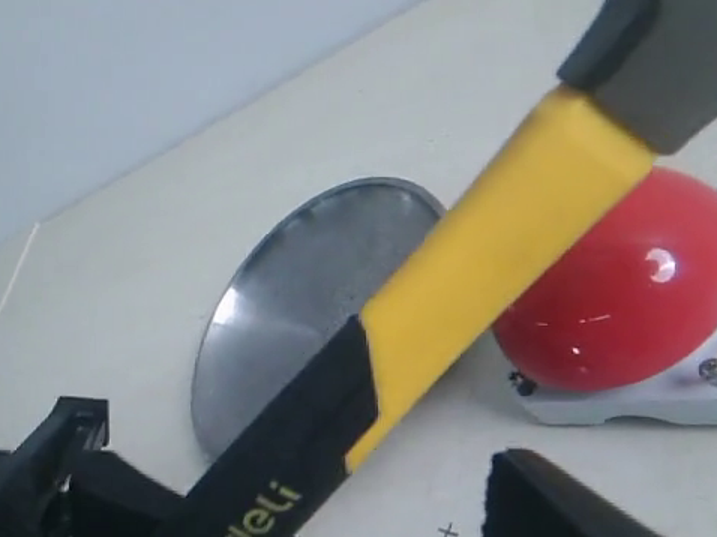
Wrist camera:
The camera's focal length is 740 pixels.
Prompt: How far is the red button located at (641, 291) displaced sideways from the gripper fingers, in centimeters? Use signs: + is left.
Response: -12.9

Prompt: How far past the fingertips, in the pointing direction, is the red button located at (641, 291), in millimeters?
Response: 132

